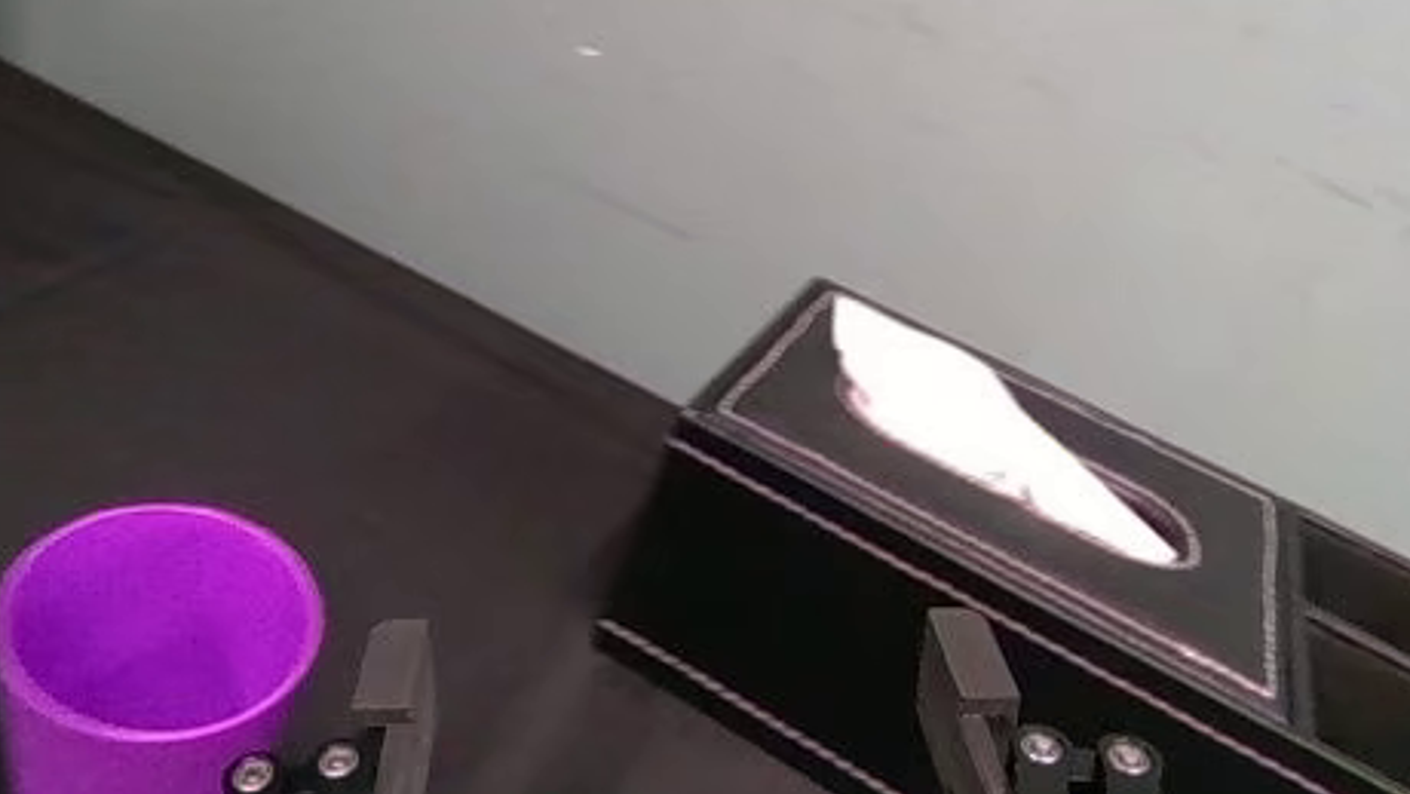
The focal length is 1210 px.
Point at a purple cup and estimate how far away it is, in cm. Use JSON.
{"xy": [157, 703], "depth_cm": 29.9}
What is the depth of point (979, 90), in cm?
68.2
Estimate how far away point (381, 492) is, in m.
0.428
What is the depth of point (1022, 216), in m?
0.693
